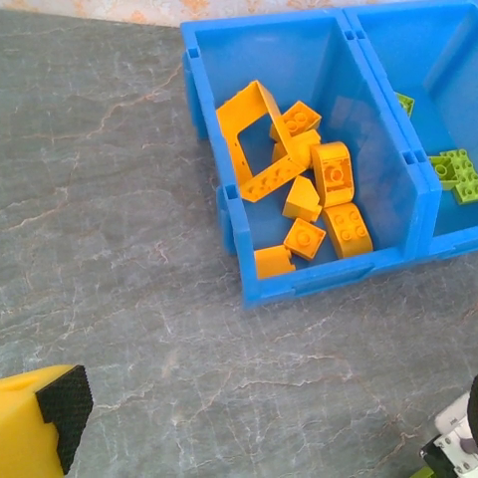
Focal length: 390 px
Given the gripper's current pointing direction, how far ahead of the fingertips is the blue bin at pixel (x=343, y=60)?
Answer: Roughly 33.1 cm.
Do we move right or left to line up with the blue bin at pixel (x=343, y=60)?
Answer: Right.
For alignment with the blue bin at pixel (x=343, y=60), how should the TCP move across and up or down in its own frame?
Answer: 5.7 cm right; 6.4 cm up.
